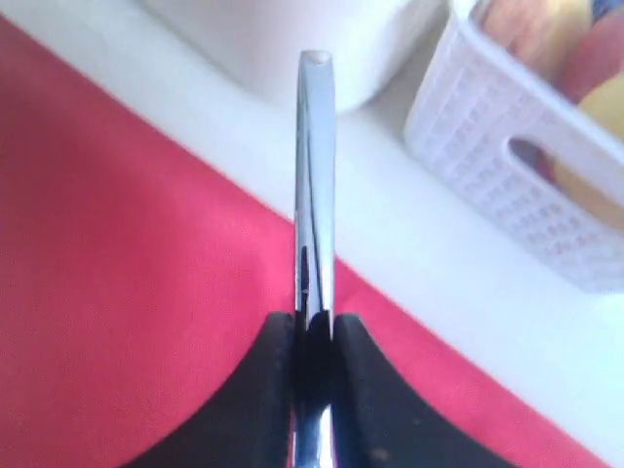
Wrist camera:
Which lies at a shorter distance from the camera: the spot at pixel (x=577, y=238) or the knife at (x=314, y=175)?
The knife at (x=314, y=175).
Which lies at a shorter distance from the camera: the spot at pixel (x=560, y=192) or the spot at pixel (x=366, y=96)?
The spot at pixel (x=560, y=192).
Which lies at a shorter distance from the camera: the spot at pixel (x=333, y=35) or the spot at pixel (x=31, y=408)?
The spot at pixel (x=333, y=35).
Where along the depth axis is the spot at pixel (x=130, y=170), counting from the camera?
21.1 cm.
how far apart the knife at (x=314, y=175) and the spot at pixel (x=130, y=170)
13.5 cm.
the camera and the spot at pixel (x=477, y=147) more than 28 cm apart?
No.
